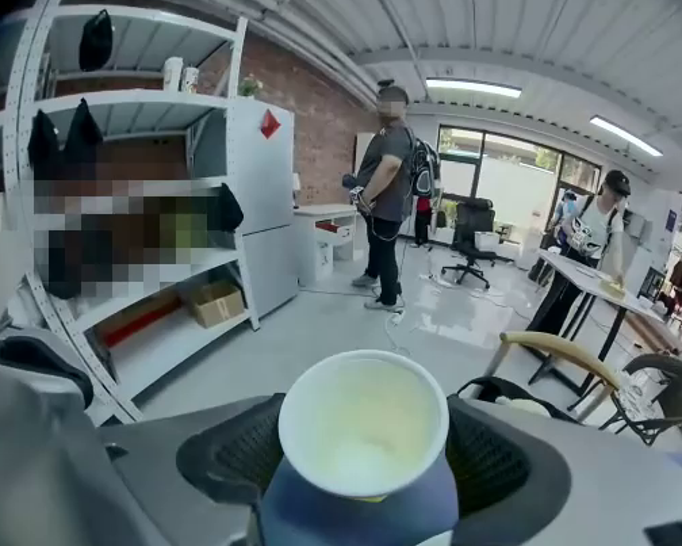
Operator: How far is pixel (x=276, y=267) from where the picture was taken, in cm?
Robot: About 159.5 centimeters from the camera.
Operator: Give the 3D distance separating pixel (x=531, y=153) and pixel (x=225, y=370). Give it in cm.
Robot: They're about 563.5 centimeters apart.
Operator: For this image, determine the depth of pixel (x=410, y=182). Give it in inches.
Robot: Estimated at 50.3 inches.
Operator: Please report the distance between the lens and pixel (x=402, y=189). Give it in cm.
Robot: Its depth is about 124.4 centimeters.
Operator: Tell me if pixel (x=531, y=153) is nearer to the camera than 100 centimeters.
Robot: no
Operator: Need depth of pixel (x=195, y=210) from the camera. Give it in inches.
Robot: Approximately 45.0 inches.
